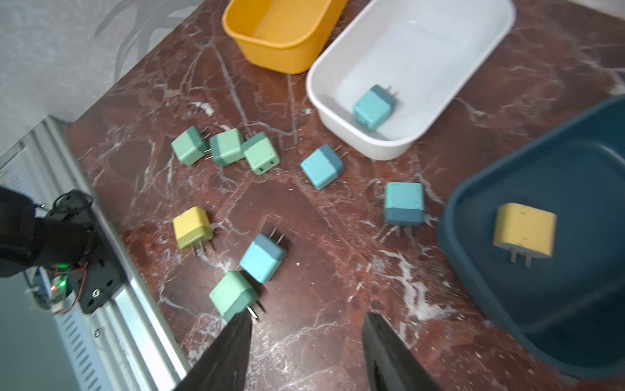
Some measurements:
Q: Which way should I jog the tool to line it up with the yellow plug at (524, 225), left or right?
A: right
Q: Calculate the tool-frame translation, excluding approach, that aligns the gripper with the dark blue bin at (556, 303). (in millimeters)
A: right: 258 / down: 104
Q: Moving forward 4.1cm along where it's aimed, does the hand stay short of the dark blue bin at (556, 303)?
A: Yes
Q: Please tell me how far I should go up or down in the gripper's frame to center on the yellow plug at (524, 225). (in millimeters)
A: down: 38
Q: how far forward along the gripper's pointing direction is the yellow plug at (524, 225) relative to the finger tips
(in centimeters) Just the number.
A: 13.0
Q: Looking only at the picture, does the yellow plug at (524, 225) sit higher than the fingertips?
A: Yes
